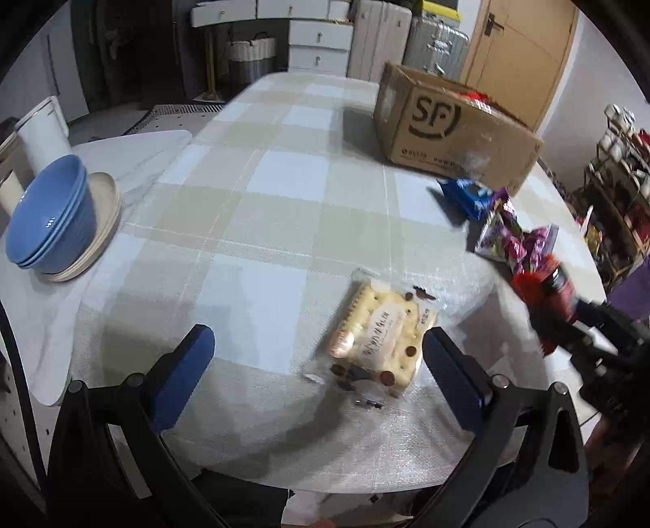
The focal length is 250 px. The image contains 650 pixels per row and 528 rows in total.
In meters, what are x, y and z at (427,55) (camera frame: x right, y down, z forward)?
(0.729, -1.352, 1.159)

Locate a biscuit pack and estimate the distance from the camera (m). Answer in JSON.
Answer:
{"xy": [376, 341], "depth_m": 0.164}

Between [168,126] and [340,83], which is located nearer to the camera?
[340,83]

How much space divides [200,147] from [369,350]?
0.340 meters

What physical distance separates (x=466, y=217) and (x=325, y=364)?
25.5 centimetres

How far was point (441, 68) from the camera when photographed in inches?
47.47

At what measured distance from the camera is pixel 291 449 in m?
0.126

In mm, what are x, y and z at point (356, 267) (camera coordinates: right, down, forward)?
(33, 10, 219)

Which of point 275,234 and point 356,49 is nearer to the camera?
point 275,234

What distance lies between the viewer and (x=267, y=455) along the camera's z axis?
121mm

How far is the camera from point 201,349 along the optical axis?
0.303ft

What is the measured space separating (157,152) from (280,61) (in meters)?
1.597

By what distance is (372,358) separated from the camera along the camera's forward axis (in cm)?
15.6

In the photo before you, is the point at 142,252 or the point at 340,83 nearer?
the point at 142,252

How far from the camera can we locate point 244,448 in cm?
12.3

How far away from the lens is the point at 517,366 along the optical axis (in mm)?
173

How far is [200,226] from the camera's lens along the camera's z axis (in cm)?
22.8

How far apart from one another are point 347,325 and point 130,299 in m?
0.186
